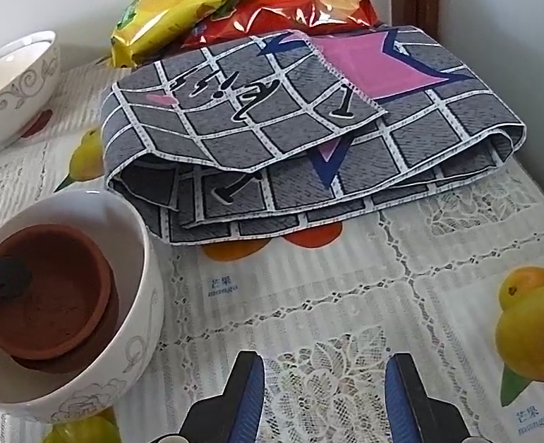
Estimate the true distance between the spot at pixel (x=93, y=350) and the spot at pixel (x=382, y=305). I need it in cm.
14.1 centimetres

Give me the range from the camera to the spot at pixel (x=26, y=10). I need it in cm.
45.1 centimetres

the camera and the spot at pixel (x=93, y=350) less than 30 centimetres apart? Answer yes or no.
yes

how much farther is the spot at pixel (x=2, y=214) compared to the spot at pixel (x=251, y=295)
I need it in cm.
9.3 centimetres

